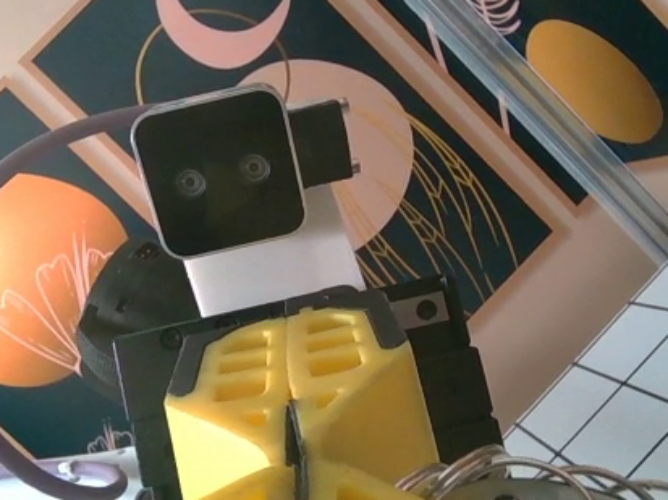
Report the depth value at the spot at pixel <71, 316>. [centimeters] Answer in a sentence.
The spot at pixel <71, 316> appears at a camera distance of 75.9 cm.
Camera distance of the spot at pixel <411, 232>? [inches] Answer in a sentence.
The distance from the camera to the spot at pixel <411, 232> is 32.2 in.
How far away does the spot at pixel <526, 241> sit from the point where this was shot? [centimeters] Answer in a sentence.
The spot at pixel <526, 241> sits 83.8 cm from the camera.
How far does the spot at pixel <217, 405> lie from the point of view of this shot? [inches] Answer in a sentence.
The spot at pixel <217, 405> appears at a camera distance of 4.7 in.
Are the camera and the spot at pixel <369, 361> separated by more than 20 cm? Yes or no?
No
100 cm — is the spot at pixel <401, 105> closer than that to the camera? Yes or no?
Yes
